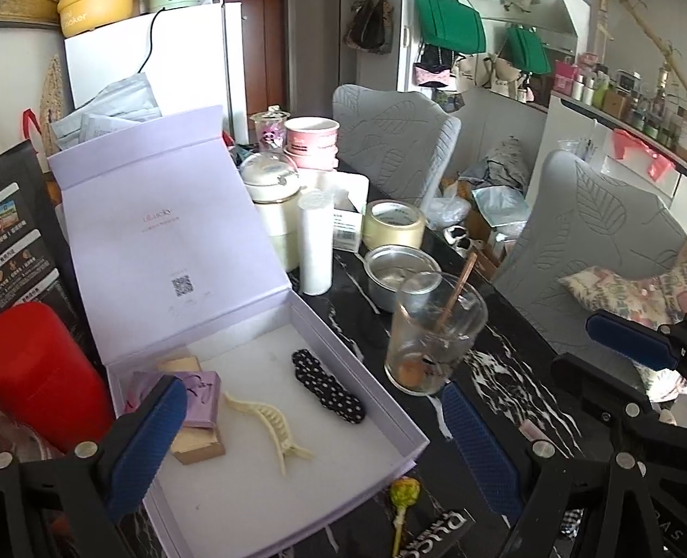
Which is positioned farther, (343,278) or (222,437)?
(343,278)

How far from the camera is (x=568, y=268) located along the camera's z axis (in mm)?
515

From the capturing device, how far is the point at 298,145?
484 mm

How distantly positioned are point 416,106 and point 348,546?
0.794 metres

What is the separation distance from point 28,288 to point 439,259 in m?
0.564

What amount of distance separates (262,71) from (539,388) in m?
3.947

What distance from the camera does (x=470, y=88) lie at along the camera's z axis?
1.869 metres

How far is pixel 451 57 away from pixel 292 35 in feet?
7.252

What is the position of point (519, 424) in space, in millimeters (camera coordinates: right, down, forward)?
(200, 159, 311)

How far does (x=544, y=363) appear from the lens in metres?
0.377

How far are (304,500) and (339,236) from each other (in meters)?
0.376

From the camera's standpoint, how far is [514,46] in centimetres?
165.8

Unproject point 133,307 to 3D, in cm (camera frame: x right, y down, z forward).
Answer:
(-21.3, 2.8, 29.1)

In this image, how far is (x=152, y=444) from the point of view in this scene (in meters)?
0.077

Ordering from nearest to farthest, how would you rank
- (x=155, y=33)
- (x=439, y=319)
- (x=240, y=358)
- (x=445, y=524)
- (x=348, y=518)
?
(x=445, y=524) < (x=348, y=518) < (x=439, y=319) < (x=240, y=358) < (x=155, y=33)

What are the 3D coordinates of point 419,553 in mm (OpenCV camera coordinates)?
(66, 213, 191)

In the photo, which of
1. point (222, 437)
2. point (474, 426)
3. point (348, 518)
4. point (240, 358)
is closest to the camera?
point (474, 426)

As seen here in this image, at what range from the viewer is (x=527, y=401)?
1.095 feet

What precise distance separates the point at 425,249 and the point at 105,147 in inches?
19.58

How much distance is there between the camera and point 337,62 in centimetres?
261.2

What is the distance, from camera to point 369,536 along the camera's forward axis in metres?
0.223

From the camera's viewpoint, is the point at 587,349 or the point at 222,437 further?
the point at 587,349

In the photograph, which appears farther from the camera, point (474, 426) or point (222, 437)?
point (222, 437)
